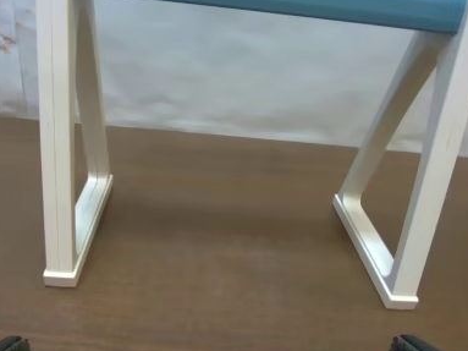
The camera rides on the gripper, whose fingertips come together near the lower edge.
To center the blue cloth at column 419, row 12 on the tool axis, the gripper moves 13.3 cm to the right and 6.9 cm up.
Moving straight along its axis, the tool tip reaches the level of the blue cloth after 22.2 cm.
